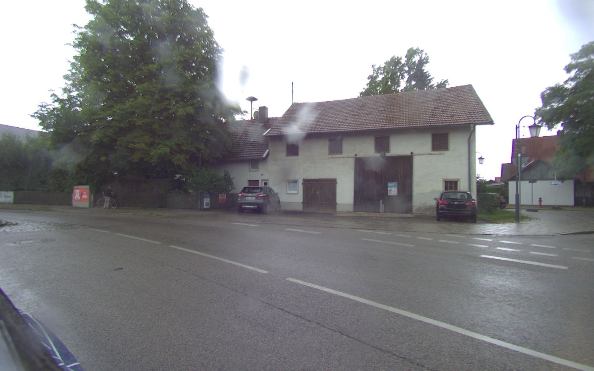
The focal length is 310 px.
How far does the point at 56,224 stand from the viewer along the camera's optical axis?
13632mm

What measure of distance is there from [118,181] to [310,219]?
1932cm

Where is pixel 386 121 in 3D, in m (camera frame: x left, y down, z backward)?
(-6.03, -3.88, -19.76)

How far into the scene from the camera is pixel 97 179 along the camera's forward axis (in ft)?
71.7

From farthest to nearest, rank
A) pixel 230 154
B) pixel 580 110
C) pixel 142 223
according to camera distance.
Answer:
pixel 580 110
pixel 230 154
pixel 142 223

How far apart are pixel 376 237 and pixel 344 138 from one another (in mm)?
12576

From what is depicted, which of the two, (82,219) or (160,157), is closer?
(82,219)

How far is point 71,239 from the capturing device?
905 centimetres

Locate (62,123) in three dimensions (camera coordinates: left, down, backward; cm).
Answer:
(1366, -350, -1831)

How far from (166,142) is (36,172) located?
15349mm

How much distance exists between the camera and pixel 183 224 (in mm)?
13007

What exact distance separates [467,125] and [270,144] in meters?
12.6

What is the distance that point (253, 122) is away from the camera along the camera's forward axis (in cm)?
2866

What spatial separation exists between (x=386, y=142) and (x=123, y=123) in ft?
51.7

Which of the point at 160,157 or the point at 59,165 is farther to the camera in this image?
the point at 59,165

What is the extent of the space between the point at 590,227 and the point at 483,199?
806 centimetres

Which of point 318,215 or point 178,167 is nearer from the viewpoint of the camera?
point 318,215

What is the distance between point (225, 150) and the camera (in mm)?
21663

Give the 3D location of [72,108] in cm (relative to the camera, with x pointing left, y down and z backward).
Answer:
(1443, -482, -2026)

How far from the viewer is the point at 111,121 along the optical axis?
62.2ft

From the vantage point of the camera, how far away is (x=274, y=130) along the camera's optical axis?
2277 centimetres

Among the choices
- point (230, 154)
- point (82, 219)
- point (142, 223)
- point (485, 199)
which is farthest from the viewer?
point (230, 154)

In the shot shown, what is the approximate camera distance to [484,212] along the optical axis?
1880 cm
